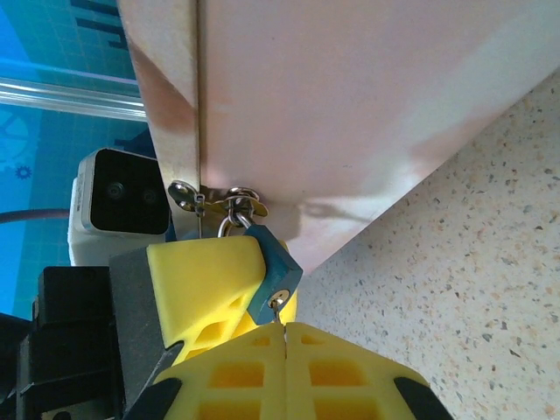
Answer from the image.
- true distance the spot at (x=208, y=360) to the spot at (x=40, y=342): 93 mm
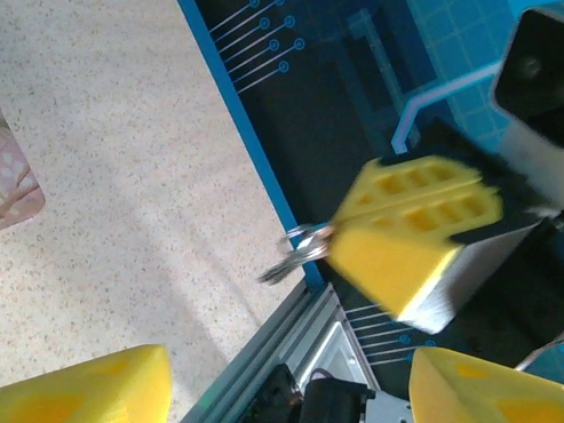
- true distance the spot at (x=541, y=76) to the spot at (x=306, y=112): 571 mm
